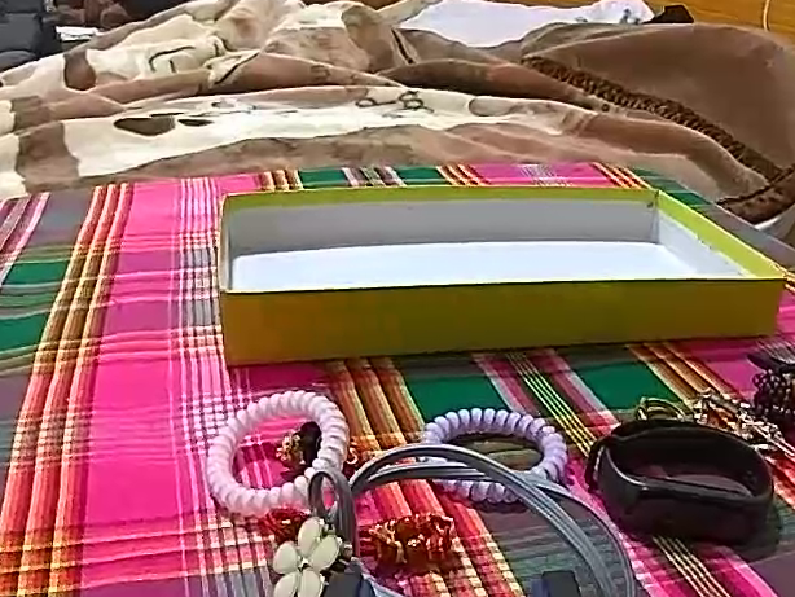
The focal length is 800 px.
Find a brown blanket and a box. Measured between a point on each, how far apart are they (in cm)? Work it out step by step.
Brown blanket: at (249, 82), depth ≈ 120.5 cm
Box: at (400, 293), depth ≈ 33.5 cm
Difference across the image ≈ 56.2 cm
Depth difference = 120.5 − 33.5 = 87.0 cm
Distance = √(difference across the image² + depth difference²) = √(56.2² + 87.0²) = 103.6 cm
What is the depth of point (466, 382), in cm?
33.8
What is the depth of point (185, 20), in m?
1.45
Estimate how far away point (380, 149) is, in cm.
89.9
